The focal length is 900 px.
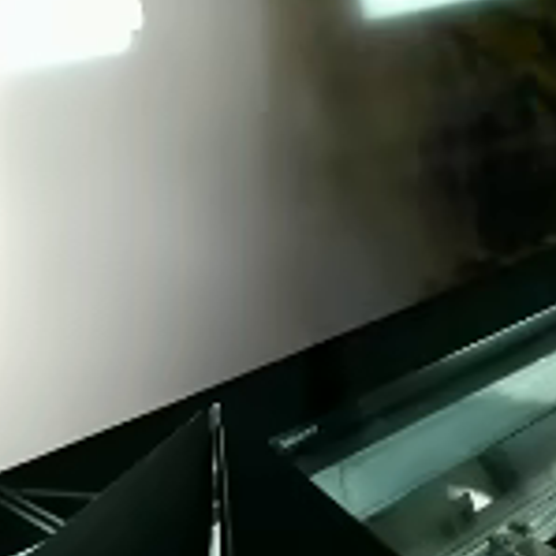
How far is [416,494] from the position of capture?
1.883 feet

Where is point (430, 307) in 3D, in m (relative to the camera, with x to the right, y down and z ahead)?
(0.101, 0.020, 0.602)

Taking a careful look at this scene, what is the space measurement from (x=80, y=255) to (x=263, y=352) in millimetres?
127

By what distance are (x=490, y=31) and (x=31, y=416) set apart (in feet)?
1.302

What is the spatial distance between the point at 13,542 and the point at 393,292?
0.912 ft

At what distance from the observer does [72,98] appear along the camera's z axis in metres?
0.429

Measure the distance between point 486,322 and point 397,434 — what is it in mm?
123

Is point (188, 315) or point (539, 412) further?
point (539, 412)

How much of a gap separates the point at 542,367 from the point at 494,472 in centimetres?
8.6

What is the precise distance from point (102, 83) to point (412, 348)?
0.271 metres

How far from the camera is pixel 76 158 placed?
0.431 m

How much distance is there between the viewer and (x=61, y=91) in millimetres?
426

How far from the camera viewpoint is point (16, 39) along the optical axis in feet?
1.350

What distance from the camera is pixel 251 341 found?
1.643ft

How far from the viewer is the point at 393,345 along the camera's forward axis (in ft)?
1.905

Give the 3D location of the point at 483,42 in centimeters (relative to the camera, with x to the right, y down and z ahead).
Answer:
(13.5, -15.5, 60.9)

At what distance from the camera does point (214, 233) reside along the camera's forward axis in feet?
1.576

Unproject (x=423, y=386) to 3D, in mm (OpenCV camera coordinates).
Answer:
(96, 72, 601)

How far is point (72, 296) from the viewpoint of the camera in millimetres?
430

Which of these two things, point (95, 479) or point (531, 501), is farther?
point (531, 501)
